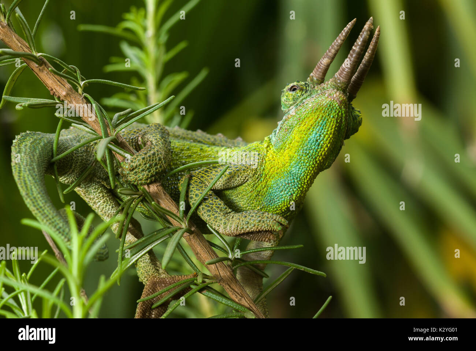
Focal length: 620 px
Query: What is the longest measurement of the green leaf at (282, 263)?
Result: 0.028 m
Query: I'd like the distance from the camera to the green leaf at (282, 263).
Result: 0.187 m
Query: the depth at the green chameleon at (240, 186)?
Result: 0.232 m
